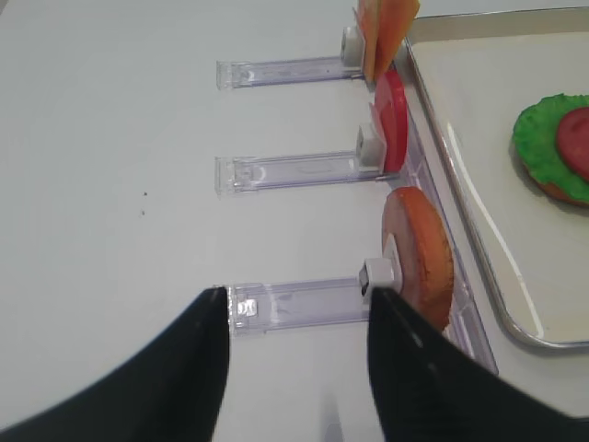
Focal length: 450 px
| the point at 284,261 depth value | 35 cm |
| the point at 254,39 distance from lens | 52 cm |
| farther from viewpoint the point at 505,316 vs the point at 502,211 | The point at 502,211 |
| d(the point at 152,214, the point at 502,211) | 29 cm |
